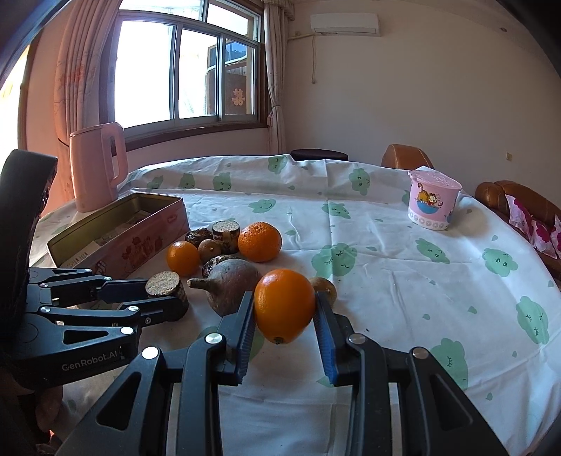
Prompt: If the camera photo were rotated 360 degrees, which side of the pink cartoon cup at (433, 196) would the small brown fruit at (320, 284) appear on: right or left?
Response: left

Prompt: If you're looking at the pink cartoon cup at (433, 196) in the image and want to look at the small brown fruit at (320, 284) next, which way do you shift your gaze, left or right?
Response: left

